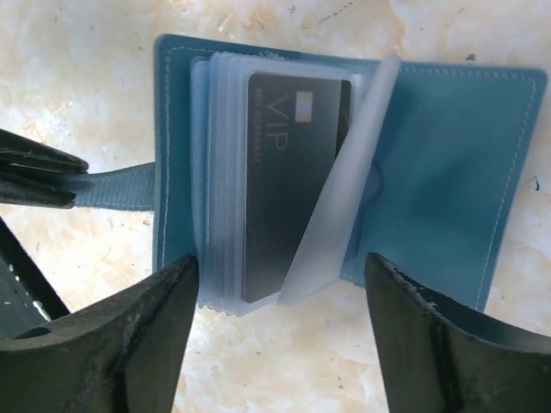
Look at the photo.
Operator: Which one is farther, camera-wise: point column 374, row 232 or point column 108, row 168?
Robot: point column 108, row 168
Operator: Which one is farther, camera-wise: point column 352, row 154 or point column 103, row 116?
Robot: point column 103, row 116
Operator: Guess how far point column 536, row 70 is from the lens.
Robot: roughly 14.1 centimetres
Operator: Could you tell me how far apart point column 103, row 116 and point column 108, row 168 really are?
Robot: roughly 2.8 centimetres
